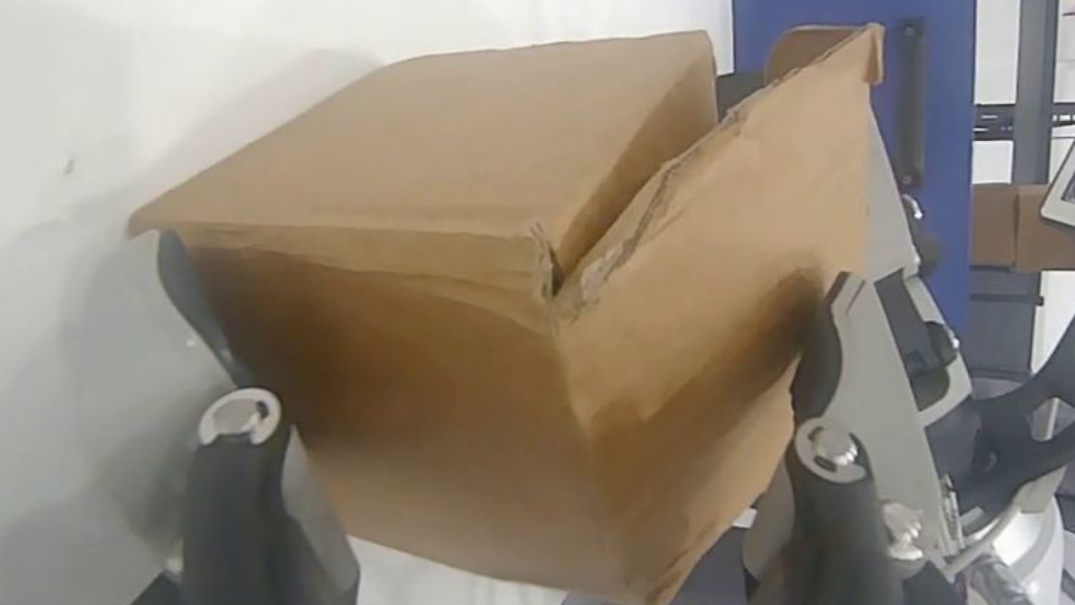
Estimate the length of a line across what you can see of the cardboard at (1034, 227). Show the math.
Actual span ≈ 8.9 cm
Edges: (1033, 271), (1036, 186)
Span in the image = √((1036 - 1033)² + (271 - 186)²) = 85 px
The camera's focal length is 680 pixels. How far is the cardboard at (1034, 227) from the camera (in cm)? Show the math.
Depth = focal length × actual span / span in the image = 680 × 8.9 / 85 = 71.2 cm
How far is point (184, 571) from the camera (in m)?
0.077
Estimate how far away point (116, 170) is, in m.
0.114
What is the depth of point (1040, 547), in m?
0.209
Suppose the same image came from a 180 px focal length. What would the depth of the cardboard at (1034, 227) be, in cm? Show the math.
Depth = focal length × actual span / span in the image = 180 × 8.9 / 85 = 18.8 cm
